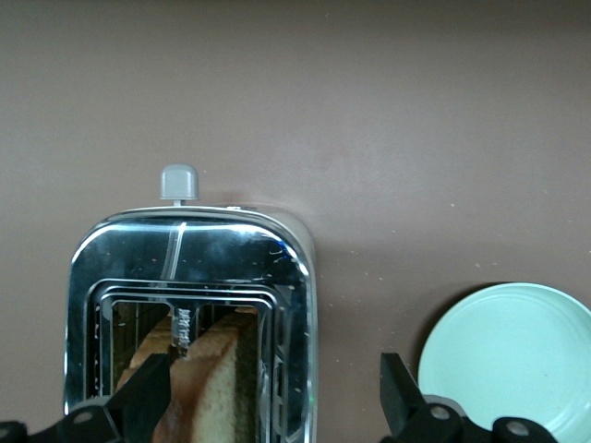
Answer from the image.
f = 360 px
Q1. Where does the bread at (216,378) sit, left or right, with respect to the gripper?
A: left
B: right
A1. A

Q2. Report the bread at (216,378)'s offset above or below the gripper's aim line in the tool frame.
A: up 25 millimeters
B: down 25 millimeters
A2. B

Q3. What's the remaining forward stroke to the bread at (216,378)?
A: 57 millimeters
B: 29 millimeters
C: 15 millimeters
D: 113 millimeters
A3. B

